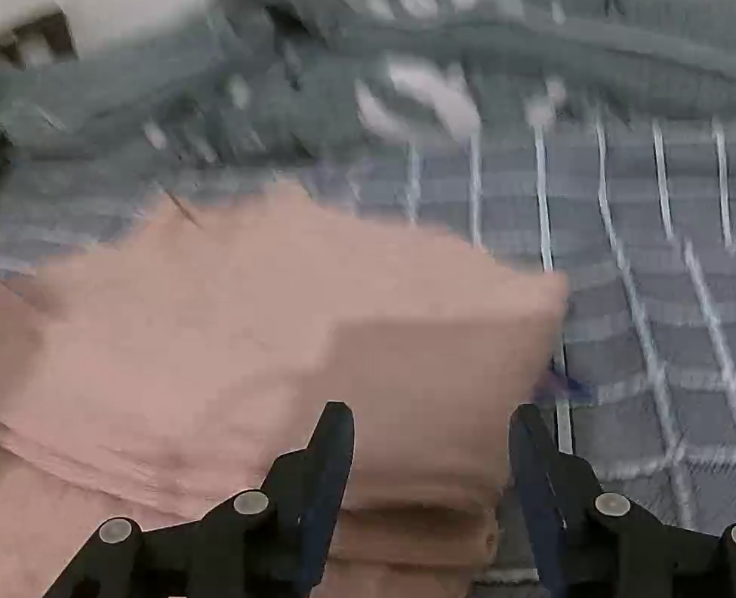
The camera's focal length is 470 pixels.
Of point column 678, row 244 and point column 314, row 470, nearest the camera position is point column 314, row 470.
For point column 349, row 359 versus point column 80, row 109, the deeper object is point column 80, row 109.
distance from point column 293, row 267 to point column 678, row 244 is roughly twenty-three centimetres
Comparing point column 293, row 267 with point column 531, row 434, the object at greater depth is point column 293, row 267.
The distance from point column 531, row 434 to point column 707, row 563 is five centimetres.
